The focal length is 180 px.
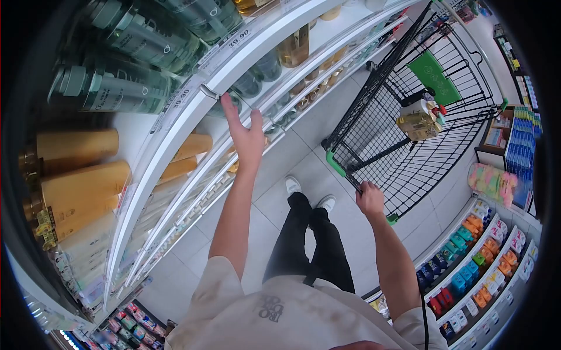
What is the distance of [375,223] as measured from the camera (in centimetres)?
43.5

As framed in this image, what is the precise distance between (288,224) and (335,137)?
1.746 ft

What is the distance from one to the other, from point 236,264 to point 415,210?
1654 millimetres

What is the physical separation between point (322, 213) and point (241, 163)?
98.5 cm

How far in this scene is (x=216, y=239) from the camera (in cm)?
34.1

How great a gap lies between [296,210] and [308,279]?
0.64 m

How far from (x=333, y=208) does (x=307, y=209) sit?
237 mm

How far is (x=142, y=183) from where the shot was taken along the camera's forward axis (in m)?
0.27

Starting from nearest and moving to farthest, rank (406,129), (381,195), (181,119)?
(181,119)
(381,195)
(406,129)

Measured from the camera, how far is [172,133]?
0.24 meters

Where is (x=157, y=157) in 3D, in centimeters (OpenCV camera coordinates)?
(-19.0, -3.5, 25.0)

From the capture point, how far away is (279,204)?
1385 millimetres

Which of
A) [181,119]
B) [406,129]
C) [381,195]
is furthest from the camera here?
[406,129]

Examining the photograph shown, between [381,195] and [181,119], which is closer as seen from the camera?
[181,119]

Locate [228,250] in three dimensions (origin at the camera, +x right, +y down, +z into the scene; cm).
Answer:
(-9.2, 14.5, 33.8)

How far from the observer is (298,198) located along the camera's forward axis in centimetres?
126.0

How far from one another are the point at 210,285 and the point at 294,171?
1.10 meters

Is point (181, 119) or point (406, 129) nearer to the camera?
point (181, 119)

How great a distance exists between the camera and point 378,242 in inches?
14.67

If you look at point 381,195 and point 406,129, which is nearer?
point 381,195

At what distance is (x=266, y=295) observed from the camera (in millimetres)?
246

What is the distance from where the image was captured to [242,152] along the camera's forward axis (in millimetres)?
345

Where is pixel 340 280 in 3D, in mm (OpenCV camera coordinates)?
(229, 347, 512)
